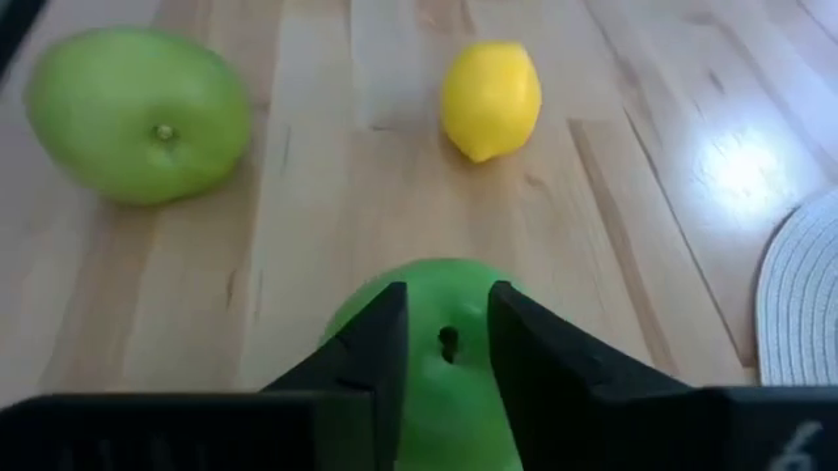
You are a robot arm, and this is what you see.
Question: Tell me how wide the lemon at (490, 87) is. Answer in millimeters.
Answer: Approx. 50 mm.

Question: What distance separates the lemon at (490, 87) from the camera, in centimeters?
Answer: Approx. 20.4 cm.

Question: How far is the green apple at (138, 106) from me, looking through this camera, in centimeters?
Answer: Approx. 16.1 cm.

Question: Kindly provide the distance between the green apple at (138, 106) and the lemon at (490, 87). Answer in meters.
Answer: Approx. 0.149 m.

